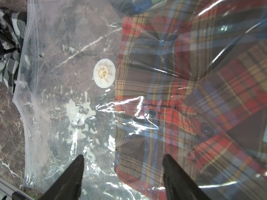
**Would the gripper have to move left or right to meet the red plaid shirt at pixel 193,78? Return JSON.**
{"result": "right"}

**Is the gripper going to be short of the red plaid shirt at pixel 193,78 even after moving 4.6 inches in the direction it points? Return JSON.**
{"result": false}

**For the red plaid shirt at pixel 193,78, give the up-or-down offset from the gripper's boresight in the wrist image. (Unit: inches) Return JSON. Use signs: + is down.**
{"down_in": -1.5}

